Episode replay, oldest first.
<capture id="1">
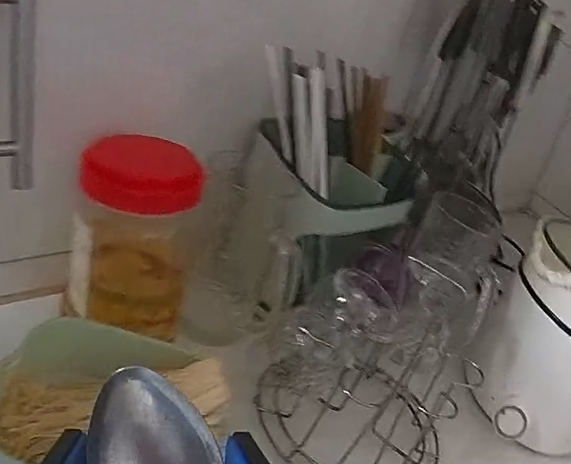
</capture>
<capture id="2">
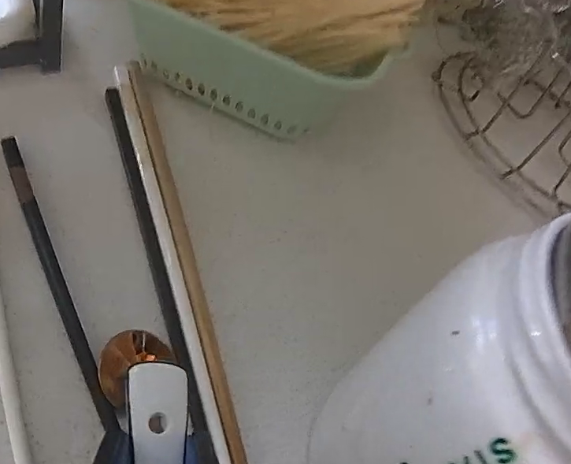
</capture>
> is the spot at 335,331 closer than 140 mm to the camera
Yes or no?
no
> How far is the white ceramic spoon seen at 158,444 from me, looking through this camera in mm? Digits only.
117
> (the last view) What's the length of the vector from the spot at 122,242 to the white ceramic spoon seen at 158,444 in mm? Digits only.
141
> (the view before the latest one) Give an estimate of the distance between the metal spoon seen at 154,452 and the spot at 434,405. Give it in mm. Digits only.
451
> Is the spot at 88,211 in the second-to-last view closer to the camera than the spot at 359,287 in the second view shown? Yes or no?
no
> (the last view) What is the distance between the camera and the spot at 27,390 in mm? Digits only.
193
